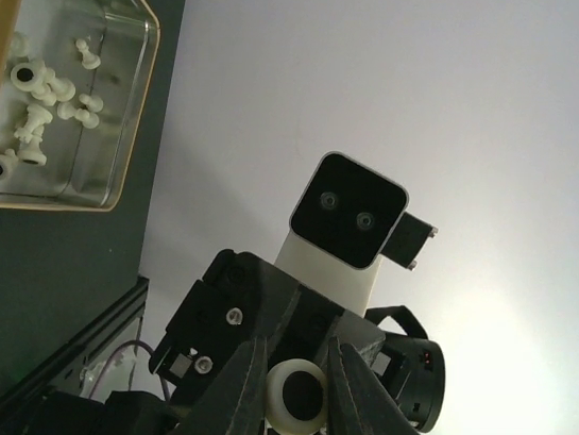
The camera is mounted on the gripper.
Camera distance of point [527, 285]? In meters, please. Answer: 0.691m.
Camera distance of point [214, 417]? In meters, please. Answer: 0.060m.
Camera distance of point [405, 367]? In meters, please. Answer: 0.185m.
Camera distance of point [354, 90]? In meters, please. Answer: 0.655m.
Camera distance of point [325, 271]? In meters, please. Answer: 0.195m.
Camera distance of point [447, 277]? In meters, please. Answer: 0.699m.
